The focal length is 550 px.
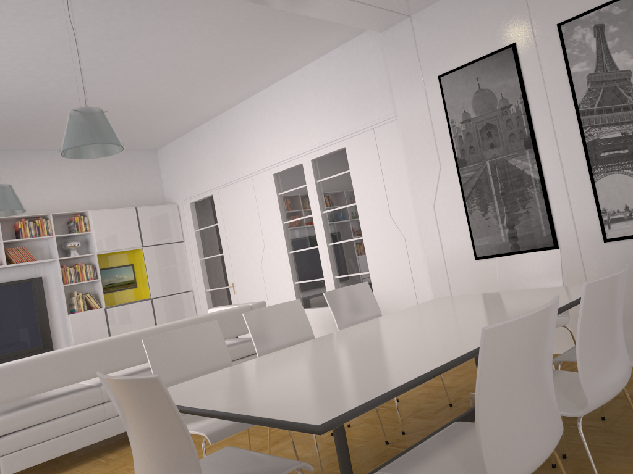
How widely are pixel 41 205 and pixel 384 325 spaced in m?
6.69

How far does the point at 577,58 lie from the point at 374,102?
7.28 ft

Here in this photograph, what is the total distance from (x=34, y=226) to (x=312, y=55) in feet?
14.9

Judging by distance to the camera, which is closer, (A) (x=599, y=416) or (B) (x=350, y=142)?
(A) (x=599, y=416)

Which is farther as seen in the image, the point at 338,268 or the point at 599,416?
the point at 338,268

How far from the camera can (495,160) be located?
191 inches

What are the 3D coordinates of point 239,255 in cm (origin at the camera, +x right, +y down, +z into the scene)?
(-113, 45, 807)

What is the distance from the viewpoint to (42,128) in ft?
23.6

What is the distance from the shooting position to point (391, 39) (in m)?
5.55

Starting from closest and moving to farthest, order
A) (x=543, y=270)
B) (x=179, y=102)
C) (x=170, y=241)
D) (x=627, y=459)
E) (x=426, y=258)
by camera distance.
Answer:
1. (x=627, y=459)
2. (x=543, y=270)
3. (x=426, y=258)
4. (x=179, y=102)
5. (x=170, y=241)

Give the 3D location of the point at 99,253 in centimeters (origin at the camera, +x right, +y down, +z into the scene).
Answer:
(-324, 42, 818)

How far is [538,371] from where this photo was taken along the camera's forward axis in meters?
1.65

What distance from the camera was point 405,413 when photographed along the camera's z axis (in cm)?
380

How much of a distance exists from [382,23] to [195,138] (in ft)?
13.7

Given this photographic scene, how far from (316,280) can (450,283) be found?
2.11 m

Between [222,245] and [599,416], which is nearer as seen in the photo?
[599,416]

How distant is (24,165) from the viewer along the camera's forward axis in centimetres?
802

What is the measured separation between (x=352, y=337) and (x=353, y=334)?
0.33 ft

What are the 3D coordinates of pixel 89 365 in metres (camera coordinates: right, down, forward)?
(-1.71, 1.06, 4.14)

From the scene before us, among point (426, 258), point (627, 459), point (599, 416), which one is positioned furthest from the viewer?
point (426, 258)

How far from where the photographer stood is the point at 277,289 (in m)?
7.51

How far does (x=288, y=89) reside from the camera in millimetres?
6969

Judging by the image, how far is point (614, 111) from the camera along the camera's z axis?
413 centimetres
